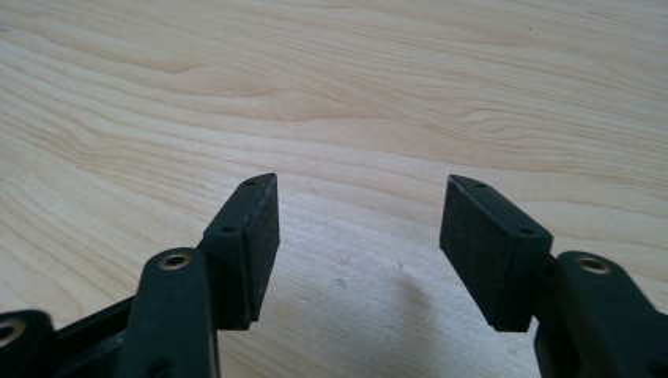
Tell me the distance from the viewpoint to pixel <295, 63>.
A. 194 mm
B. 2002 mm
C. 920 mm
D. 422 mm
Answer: A
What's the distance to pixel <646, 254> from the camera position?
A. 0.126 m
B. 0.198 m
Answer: A
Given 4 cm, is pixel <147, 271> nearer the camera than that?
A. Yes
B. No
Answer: B
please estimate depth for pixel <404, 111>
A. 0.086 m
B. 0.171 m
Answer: B
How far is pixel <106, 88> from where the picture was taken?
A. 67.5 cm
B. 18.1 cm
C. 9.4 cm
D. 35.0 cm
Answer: B
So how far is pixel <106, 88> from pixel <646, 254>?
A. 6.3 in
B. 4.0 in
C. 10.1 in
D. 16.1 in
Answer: C
